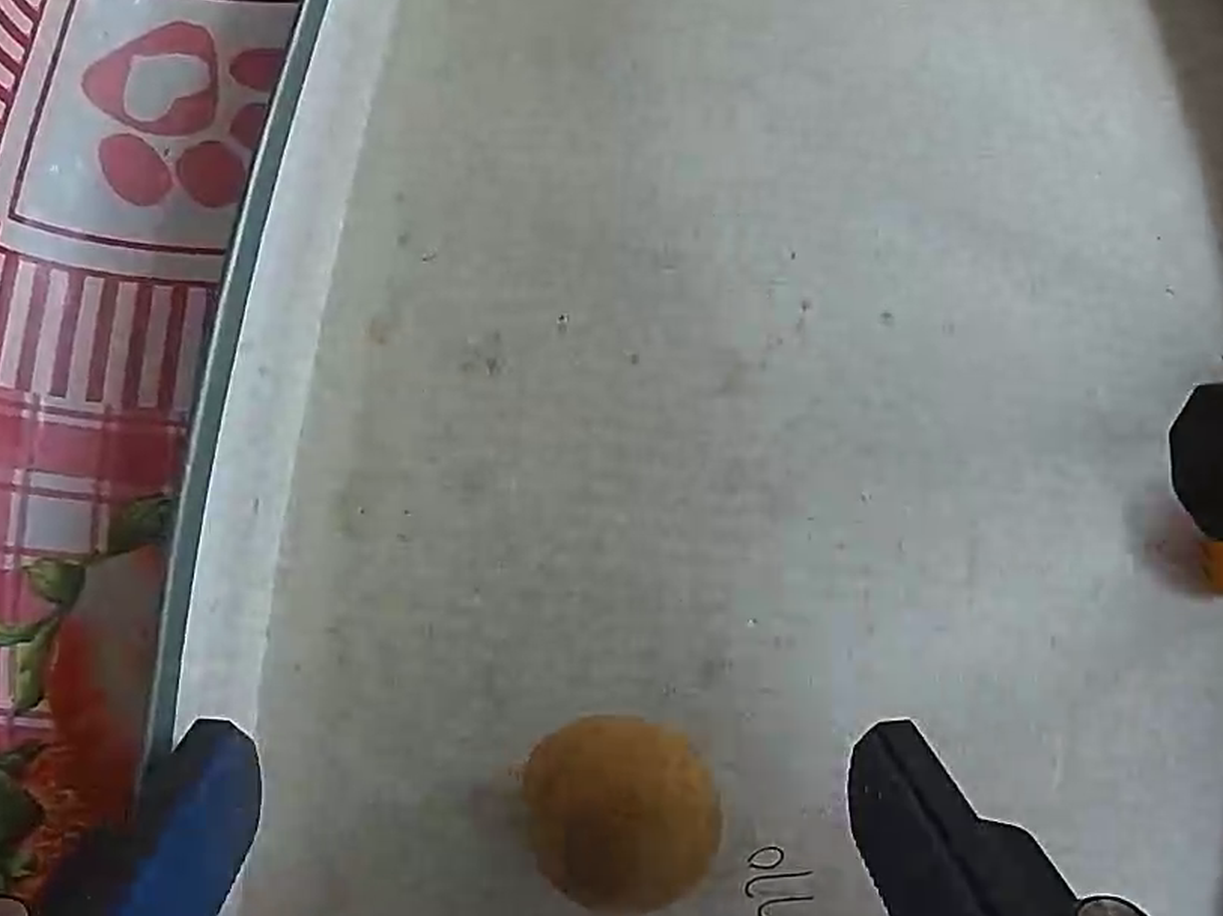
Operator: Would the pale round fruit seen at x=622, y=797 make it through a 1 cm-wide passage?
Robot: No.
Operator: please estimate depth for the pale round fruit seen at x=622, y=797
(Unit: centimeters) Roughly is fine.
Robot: The pale round fruit seen at x=622, y=797 sits about 11 cm away.
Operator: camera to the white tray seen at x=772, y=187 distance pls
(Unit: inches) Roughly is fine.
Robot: Approximately 6 in.
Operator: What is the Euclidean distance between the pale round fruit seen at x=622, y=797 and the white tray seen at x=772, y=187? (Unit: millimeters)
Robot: That's roughly 105 mm.
